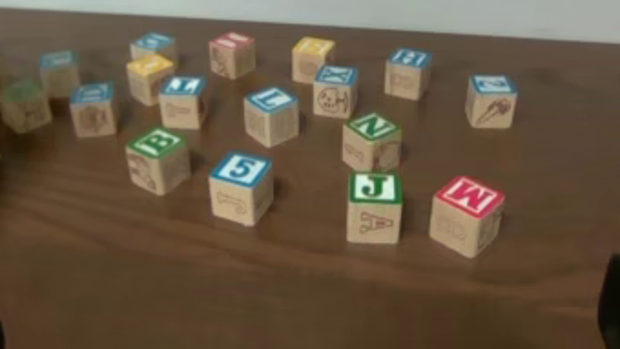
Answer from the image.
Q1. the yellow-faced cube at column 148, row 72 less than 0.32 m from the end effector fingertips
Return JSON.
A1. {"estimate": false}

